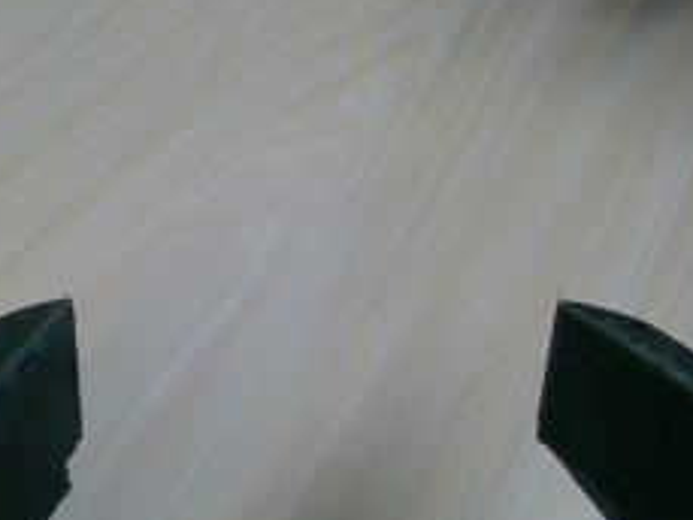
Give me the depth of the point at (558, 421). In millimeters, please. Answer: 98 millimeters
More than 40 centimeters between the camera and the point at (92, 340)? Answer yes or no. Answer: no
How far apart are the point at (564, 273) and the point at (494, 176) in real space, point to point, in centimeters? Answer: 3.9 centimeters
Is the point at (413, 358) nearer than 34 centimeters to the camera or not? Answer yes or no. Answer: yes
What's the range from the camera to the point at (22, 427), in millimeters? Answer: 72 millimeters
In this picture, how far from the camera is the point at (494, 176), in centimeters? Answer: 21.5 centimeters
